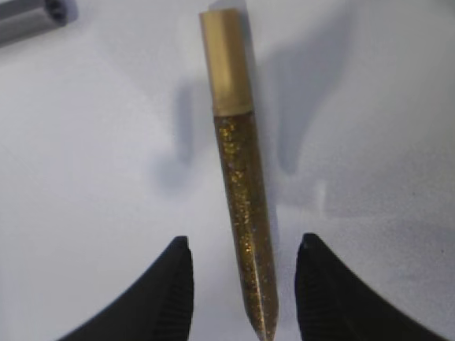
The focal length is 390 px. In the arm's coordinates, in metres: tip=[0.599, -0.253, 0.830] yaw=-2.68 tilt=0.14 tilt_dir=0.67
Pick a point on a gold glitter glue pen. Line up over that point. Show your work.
Gold glitter glue pen: at (238, 187)
Going straight down, the gripper lands at: (249, 208)
Gap right in the picture ~ -0.004 m
Gap up in the picture ~ 0.008 m
Picture right, in the arm's axes = (cos(yaw), sin(yaw)) = (cos(-2.68), sin(-2.68)) = (-0.895, -0.445)
Picture up, in the arm's axes = (-sin(yaw), cos(yaw)) = (0.445, -0.895)
Move = gap right * picture right + gap up * picture up = -0.004 * (-0.895, -0.445) + 0.008 * (0.445, -0.895) = (0.007, -0.005) m
New position = tip + move = (0.599, -0.253) + (0.007, -0.005) = (0.606, -0.258) m
Length of the move = sqrt(0.007**2 + (-0.005)**2) = 0.009 m
Lined up to begin with (within 0.02 m)? 0.009 < 0.02, so yes
